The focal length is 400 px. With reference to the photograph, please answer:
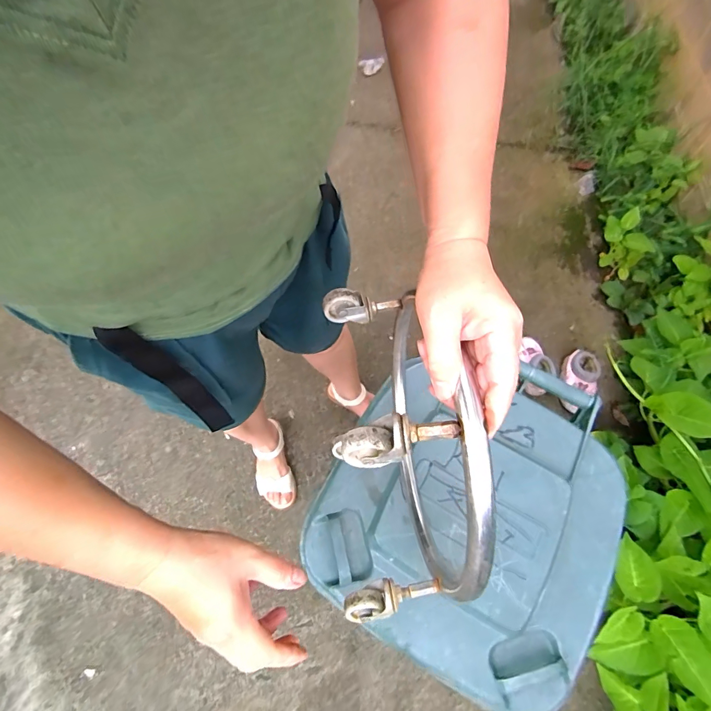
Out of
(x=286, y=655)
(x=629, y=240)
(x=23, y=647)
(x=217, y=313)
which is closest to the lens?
(x=286, y=655)

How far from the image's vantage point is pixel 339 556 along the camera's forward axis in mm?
507

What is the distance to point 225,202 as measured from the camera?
20.3cm

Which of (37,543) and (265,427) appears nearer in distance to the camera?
(37,543)

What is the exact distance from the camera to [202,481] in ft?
3.56

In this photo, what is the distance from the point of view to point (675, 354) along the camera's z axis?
106.6 centimetres

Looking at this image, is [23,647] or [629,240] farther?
[629,240]

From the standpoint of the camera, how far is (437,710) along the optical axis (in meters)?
0.86

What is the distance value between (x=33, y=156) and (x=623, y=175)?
5.536ft

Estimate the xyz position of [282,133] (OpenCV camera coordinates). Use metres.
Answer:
(-0.036, -0.108, 0.195)

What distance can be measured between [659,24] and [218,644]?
215.7 centimetres

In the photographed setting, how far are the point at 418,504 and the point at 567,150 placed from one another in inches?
63.33

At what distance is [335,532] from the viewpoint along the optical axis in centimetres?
51.7

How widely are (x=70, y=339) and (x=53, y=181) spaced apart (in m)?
0.25

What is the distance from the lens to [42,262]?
17.3 cm

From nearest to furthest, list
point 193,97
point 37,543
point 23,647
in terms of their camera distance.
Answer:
1. point 193,97
2. point 37,543
3. point 23,647

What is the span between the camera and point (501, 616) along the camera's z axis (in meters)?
0.47

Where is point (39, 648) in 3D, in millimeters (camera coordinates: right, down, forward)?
(-697, 647, 884)

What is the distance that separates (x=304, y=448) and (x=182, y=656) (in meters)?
0.51

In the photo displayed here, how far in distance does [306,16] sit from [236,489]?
3.451 ft

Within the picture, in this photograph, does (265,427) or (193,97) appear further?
(265,427)

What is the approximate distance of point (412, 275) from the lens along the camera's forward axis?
1.26 metres

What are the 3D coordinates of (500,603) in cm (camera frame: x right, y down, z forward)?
(17.3, 29.6, 47.9)
